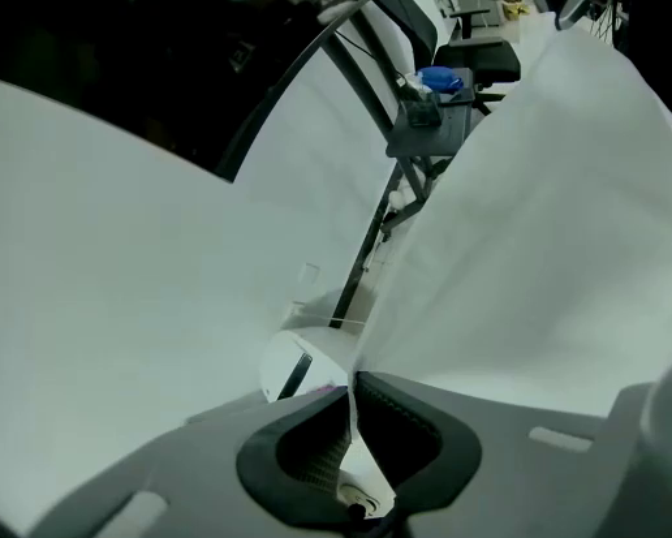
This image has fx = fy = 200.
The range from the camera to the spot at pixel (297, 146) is 67.8 centimeters.
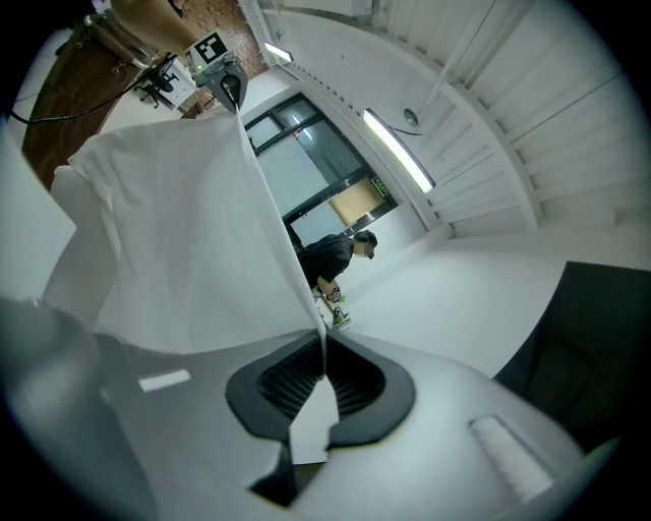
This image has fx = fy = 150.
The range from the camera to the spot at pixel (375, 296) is 177.8 centimeters.
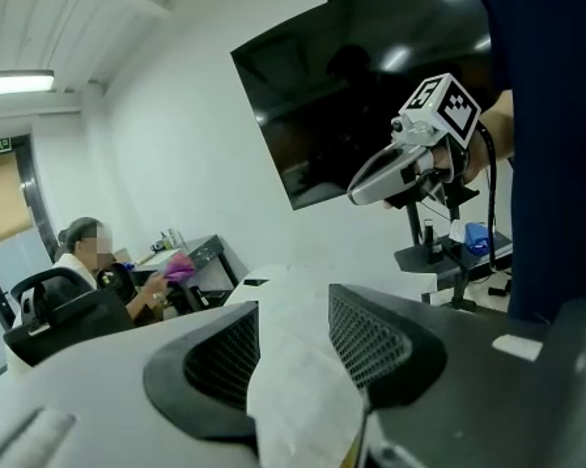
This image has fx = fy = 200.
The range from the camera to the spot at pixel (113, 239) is 172.6 centimeters.
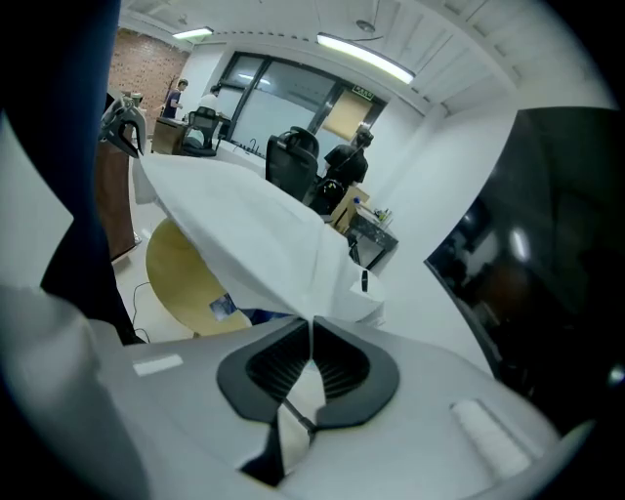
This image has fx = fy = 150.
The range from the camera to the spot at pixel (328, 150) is 245.4 centimeters.
